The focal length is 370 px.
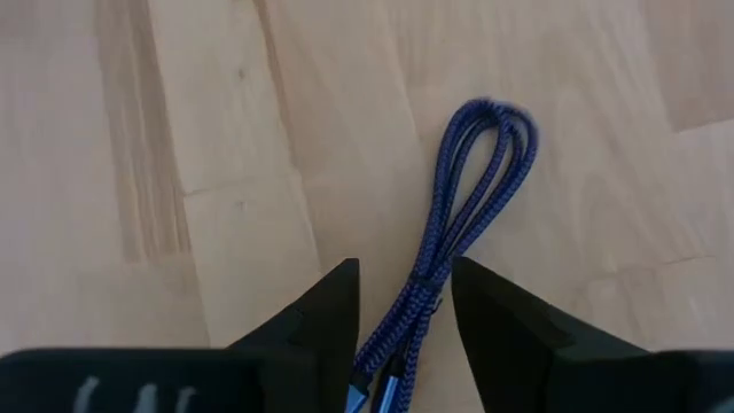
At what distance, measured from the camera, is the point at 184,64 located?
0.477ft

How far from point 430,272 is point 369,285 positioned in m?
0.023

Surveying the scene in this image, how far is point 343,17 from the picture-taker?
14.2 cm

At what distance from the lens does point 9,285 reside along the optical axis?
0.142 m

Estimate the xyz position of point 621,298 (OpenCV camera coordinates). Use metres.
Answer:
(0.087, 0.031, 0.127)

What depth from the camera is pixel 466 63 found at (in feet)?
0.452

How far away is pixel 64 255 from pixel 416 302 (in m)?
0.135

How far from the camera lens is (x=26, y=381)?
0.036 meters

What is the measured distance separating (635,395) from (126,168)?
0.165 meters

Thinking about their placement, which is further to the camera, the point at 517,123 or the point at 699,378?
the point at 517,123

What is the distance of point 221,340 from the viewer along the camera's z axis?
5.31 inches

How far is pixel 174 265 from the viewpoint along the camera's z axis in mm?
138

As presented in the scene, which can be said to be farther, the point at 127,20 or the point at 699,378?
the point at 127,20

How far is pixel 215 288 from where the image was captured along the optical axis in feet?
0.448

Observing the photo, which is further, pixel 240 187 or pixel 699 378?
pixel 240 187

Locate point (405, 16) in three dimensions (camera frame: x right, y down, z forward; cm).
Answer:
(1.4, -7.3, 14.1)

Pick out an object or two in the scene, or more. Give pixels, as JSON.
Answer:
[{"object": "purple-blue cable", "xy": [459, 230]}]
